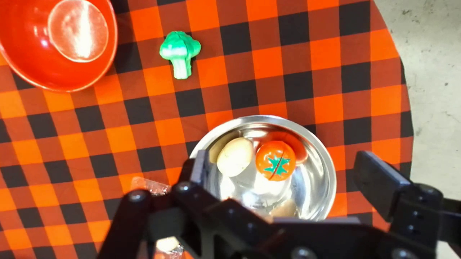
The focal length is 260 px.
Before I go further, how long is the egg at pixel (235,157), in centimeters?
6.3 cm or so.

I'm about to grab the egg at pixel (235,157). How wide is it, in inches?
Approximately 1.8 in.

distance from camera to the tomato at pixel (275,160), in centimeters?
It's about 36.9 cm away.

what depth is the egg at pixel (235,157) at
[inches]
14.9 in or so.

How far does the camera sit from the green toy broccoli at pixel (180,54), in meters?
About 0.331 m.

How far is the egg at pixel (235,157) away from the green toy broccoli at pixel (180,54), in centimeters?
I'd say 15.9 cm.

